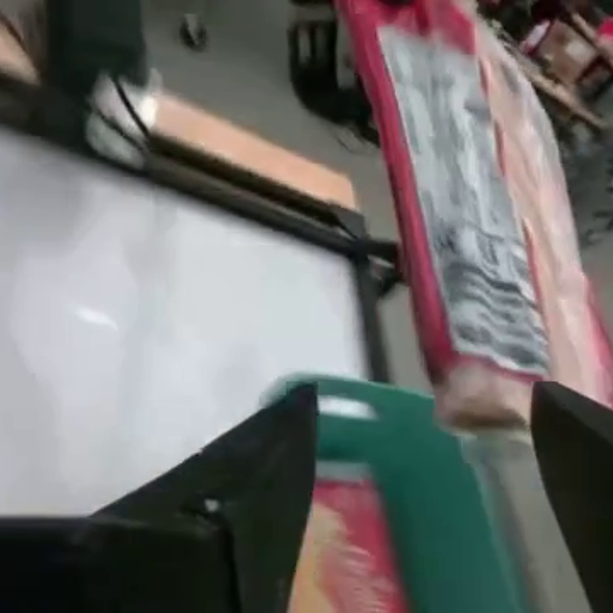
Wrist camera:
Relative to the camera, the teal basket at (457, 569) sits at a depth of 16.5in.
Laterally, the teal basket lies away from the gripper tips by 2.2in right.
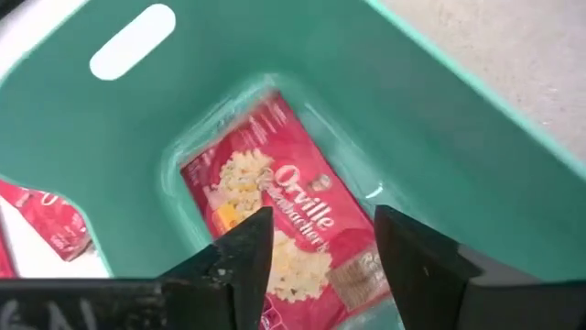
Relative to the camera, the packet at (263, 168) sits at a depth of 8.5in.
Laterally, the packet at (263, 168) lies away from the gripper tips by 1.3in left.
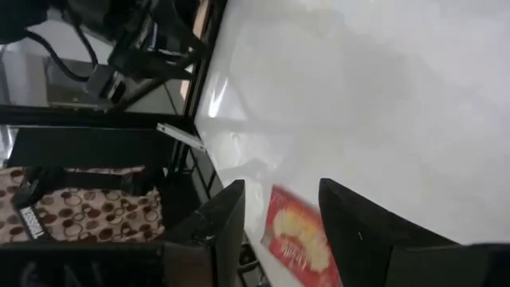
Relative to the camera, the popcorn bag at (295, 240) sits at a depth of 14.9in.
Laterally, the popcorn bag lies away from the gripper tips by 1.8in right.
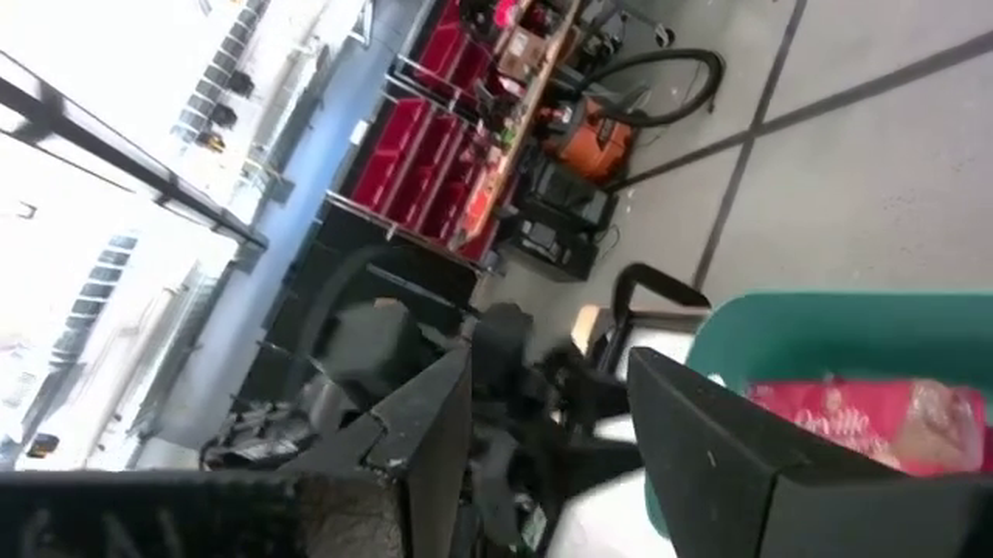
Relative to the camera, the teal basket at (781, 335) sits at a depth of 14.8in.
Laterally, the popcorn bag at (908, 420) lies away from the gripper tips by 8.1in right.
